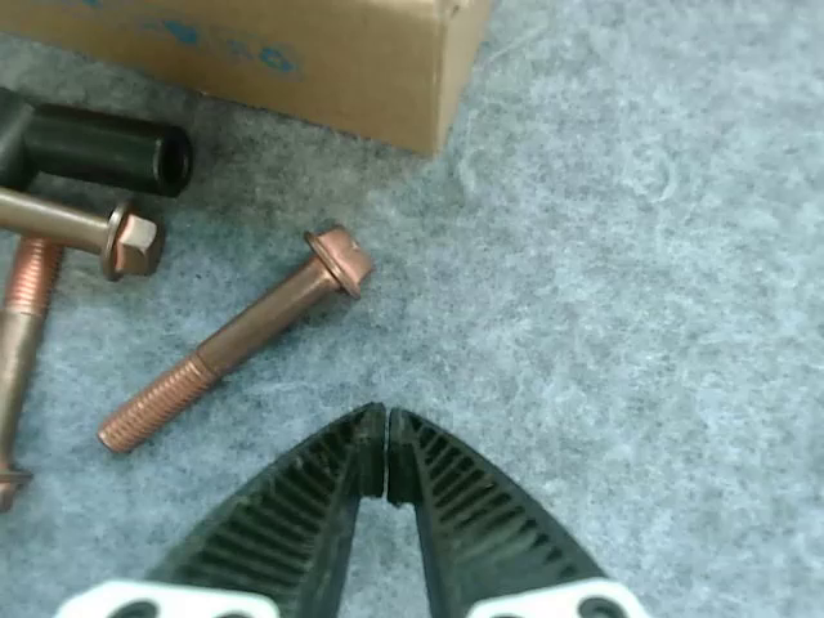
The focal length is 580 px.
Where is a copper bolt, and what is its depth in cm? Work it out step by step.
Location: (339, 264)
Edges: (137, 446), (356, 243)
Apparent size = sqrt((356 - 137)^2 + (446 - 243)^2) = 299 px
Physical size ≈ 7.2 cm
Depth = focal length * physical size / apparent size = 580 * 7.2 / 299 = 14.0 cm
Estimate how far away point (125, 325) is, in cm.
14.8
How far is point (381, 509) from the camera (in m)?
0.137
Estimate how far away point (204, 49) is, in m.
0.144
